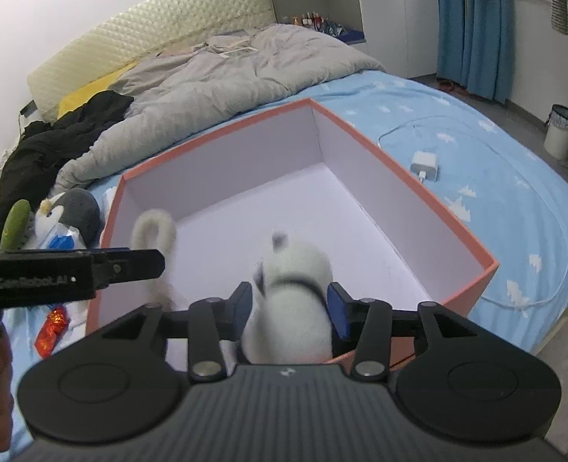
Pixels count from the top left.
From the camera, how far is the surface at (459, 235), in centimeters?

17.0 centimeters

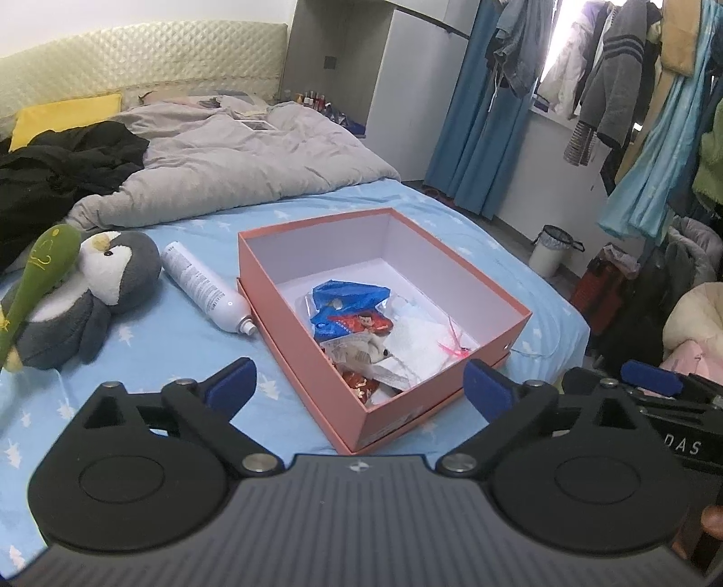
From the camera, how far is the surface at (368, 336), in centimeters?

45.5 centimeters

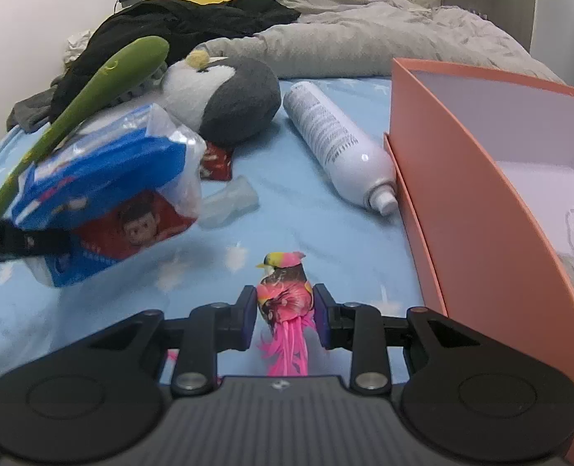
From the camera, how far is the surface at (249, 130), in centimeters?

33.7 centimeters

